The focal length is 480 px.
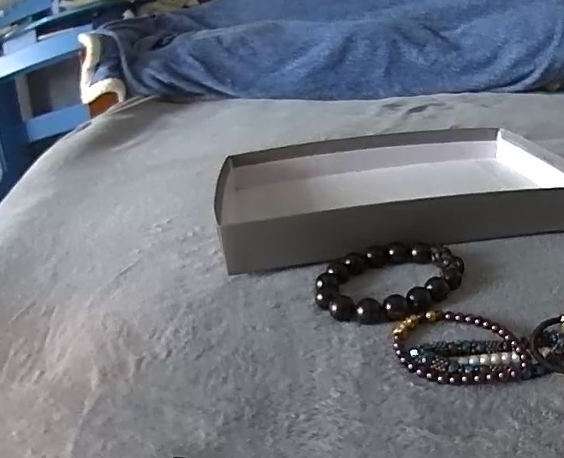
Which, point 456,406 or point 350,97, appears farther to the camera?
point 350,97

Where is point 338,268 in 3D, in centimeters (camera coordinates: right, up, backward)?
(3.5, -2.5, -29.7)

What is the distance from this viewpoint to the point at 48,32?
4.562ft

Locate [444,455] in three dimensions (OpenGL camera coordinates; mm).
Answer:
(60, -86, -162)

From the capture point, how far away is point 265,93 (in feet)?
3.61

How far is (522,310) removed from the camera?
0.791 feet

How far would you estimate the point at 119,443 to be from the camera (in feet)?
0.65

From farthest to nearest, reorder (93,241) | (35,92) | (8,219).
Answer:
(35,92) > (8,219) > (93,241)

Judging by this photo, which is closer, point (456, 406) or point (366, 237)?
point (456, 406)

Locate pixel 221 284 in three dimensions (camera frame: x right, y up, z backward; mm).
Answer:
(-41, -35, -318)

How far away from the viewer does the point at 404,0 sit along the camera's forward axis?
3.841 ft

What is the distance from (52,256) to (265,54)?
33.22 inches

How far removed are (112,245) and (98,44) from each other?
85.7 centimetres

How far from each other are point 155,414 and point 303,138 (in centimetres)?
50.2

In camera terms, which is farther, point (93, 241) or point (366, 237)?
point (93, 241)

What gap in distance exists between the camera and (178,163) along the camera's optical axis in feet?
2.08

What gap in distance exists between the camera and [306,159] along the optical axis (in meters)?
0.48

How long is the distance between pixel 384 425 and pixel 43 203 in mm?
525

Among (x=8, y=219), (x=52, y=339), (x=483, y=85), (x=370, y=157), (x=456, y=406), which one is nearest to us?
(x=456, y=406)

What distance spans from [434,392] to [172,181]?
1.418 feet

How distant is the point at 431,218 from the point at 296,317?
115 mm

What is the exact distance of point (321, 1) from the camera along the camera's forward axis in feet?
4.07

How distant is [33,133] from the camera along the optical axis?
184.2 cm
